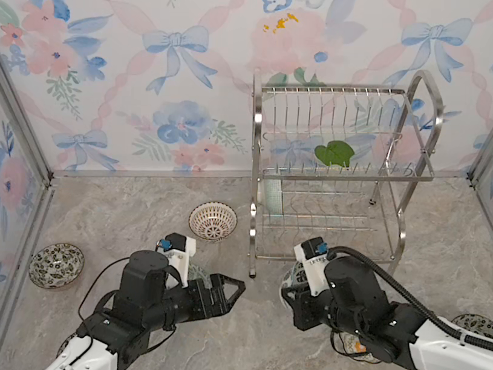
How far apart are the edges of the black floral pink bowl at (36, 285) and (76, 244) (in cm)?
12.2
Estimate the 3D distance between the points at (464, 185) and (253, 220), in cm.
65.3
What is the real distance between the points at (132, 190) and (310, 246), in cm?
61.8
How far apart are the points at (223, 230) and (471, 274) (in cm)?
58.1
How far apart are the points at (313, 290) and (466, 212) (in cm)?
63.3
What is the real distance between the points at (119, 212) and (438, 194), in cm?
83.6
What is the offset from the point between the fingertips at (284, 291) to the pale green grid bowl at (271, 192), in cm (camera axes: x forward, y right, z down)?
18.4, -0.9, -19.8
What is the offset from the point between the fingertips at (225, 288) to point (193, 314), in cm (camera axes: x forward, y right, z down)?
-8.7, -5.1, 2.9
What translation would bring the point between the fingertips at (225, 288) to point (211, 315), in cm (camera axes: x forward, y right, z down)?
-9.9, -2.1, 2.7
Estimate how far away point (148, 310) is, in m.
0.667
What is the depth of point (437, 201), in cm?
117.5
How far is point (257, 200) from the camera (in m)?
1.055
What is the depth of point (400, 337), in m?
0.592
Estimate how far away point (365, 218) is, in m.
1.149
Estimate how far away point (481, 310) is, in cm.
97.8
